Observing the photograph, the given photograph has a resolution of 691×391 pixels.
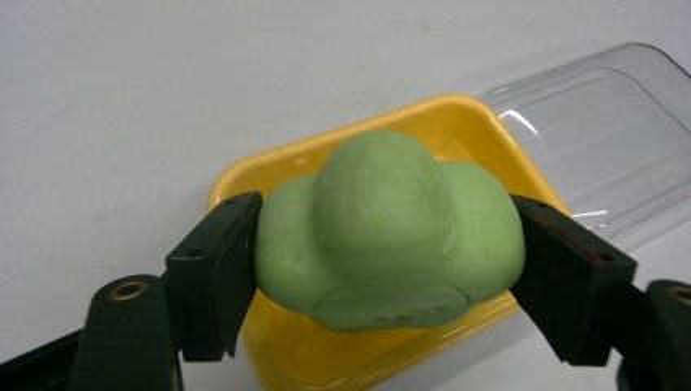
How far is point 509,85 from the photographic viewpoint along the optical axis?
280 millimetres

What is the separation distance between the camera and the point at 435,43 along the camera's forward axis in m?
0.296

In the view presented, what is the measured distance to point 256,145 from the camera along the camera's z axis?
0.794ft

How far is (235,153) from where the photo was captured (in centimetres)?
23.7
